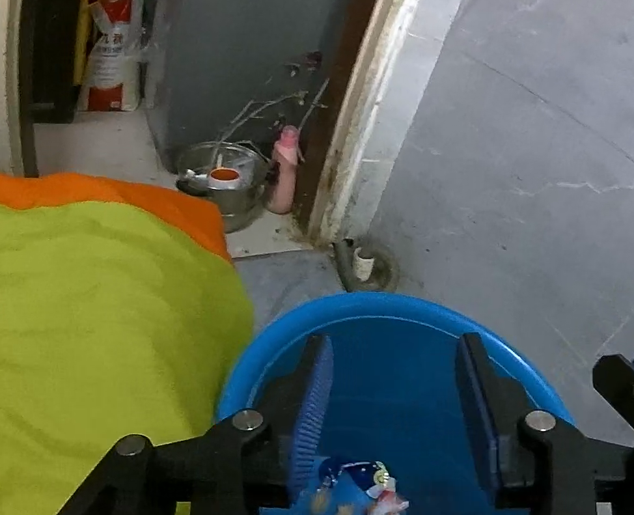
[request] Depth of the surface at (197, 316) from the viewer in inches?
[reply] 8.8 in
[request] What distance separates the surface at (550, 140) from the surface at (187, 286) in inches?
[reply] 22.6 in
[request] Tell me whether the surface at (206, 25) is closer to the camera than the surface at (149, 459).
[reply] no
[request] If I'm looking through this camera, how far away is the surface at (550, 140) in inches?
[reply] 21.1 in
[request] Assess if the surface at (273, 117) is at a larger distance from the camera than the surface at (572, 330).
[reply] yes
[request] What's the z-distance of the surface at (187, 286) from the camera in inches?
[reply] 9.2 in
